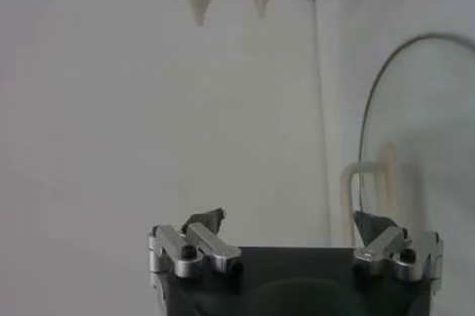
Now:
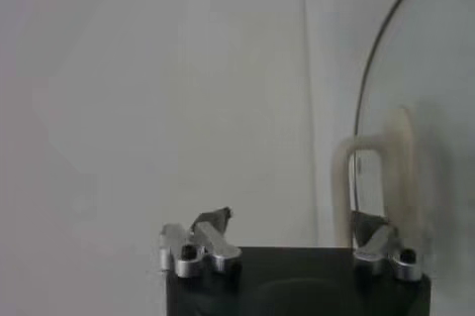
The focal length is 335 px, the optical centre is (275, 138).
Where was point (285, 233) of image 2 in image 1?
[302, 236]
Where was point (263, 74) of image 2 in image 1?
[282, 99]
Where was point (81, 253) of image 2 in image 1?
[128, 253]
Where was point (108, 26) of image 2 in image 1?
[151, 61]
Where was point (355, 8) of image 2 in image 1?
[358, 56]
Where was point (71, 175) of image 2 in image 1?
[120, 186]
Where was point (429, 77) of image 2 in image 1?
[409, 118]
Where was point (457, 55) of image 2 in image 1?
[426, 106]
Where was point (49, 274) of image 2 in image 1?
[101, 270]
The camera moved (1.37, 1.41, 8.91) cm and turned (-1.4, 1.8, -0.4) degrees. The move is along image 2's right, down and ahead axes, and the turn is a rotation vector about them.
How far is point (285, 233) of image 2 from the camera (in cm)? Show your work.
In image 1: (302, 236)
Lens distortion: small
Corrected for the turn = (302, 236) rotated by (1.4, -1.8, 0.4) degrees = (291, 227)
Shift in x = 291 - 285 = 6 px, too small to triangulate
Depth ≈ 53.4 cm
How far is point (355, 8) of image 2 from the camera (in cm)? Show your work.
In image 1: (358, 56)
Lens distortion: small
Corrected for the turn = (358, 56) rotated by (1.4, -1.8, 0.4) degrees = (348, 48)
Shift in y = 48 - 8 = 40 px
Pixels from centre = 48 - 138 = -90 px
Depth = (focal length · move down - pixels from centre · move ahead) / shift = (335 · 1.41 - (-90) · 8.91) / 40 = (472.35 - (-801.9)) / 40 = 1274.25 / 40 = 31.9 cm
